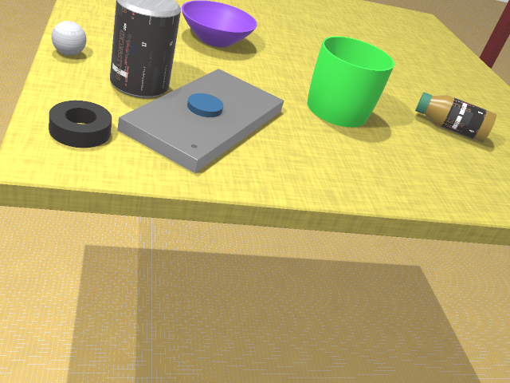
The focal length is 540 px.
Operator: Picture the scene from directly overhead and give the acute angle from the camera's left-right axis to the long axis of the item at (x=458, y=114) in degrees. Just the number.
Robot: 22
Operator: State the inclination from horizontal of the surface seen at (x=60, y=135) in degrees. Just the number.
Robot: 90
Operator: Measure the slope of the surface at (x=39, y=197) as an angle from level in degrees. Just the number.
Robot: 90
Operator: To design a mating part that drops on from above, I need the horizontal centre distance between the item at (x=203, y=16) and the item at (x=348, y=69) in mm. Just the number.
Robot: 239
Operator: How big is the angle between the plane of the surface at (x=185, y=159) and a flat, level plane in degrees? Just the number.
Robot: 90
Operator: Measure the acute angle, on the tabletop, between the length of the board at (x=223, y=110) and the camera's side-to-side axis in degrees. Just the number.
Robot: 60
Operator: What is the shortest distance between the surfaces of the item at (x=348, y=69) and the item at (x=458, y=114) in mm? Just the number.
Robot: 76
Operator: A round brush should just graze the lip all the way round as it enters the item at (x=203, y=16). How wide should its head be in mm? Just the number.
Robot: 113
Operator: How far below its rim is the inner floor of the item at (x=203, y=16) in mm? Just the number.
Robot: 37
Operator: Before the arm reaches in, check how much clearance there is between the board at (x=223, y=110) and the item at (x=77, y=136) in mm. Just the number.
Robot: 8
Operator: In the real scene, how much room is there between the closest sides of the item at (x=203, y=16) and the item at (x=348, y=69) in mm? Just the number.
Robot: 131
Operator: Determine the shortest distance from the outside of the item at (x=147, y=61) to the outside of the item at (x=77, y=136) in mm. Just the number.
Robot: 68
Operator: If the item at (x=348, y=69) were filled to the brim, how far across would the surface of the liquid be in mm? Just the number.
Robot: 94
